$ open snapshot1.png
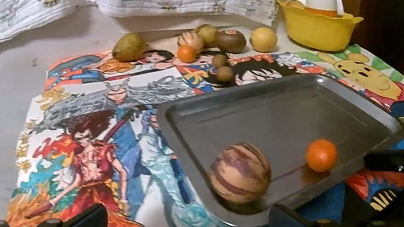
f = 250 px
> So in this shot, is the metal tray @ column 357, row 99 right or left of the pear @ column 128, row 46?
right
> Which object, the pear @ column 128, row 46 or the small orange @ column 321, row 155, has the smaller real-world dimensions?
small orange
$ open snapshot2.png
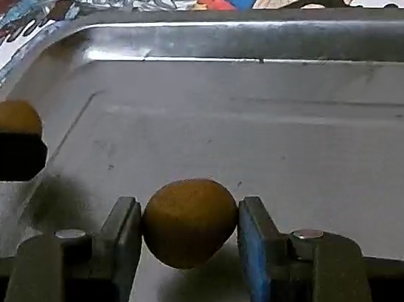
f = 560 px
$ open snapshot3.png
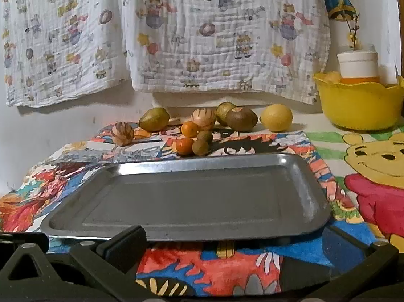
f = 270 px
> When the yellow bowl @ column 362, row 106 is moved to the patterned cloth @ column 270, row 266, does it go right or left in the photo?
left
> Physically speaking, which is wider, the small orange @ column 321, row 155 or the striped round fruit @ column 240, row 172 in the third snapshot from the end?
striped round fruit
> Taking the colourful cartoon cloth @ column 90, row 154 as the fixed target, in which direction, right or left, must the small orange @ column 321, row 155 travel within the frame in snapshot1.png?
left
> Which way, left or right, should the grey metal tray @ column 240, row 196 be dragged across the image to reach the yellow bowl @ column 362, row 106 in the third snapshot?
right
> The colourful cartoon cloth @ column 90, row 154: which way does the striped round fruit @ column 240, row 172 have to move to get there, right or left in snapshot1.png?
left
